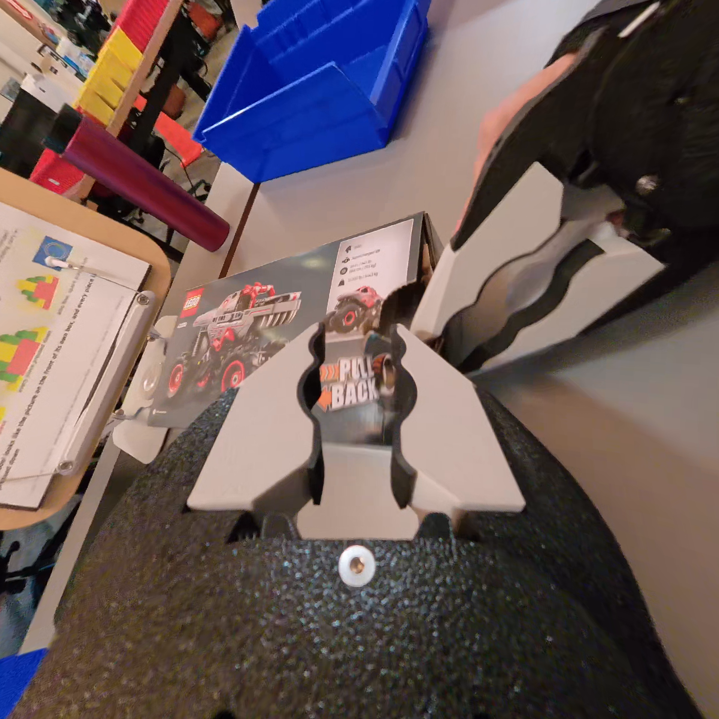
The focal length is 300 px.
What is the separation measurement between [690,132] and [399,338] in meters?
0.111

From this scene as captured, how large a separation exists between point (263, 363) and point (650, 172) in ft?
0.694

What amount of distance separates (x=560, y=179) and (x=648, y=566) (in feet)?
0.623

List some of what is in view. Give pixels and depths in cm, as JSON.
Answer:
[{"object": "illustrated instruction sheet", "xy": [58, 350], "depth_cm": 31.9}, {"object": "lego box", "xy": [252, 319], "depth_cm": 23.6}, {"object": "maroon cylinder", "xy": [143, 182], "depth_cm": 41.0}]

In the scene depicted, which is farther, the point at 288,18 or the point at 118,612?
the point at 288,18

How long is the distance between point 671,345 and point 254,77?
64.0 centimetres

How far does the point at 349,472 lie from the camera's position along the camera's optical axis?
257 mm

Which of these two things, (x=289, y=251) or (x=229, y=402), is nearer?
(x=229, y=402)

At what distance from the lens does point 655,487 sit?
0.524ft

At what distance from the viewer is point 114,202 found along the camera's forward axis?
1588mm

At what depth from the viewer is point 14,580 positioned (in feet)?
5.083

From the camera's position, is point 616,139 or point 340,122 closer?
point 616,139

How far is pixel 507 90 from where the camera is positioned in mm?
288

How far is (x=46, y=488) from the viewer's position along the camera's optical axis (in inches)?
12.27

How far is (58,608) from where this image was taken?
0.433 m

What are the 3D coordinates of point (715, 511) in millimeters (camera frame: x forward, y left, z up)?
(146, -173, -74)

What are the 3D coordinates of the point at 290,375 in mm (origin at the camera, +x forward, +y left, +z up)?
(100, 23, -5)

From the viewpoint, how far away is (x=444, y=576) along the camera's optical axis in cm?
4.9
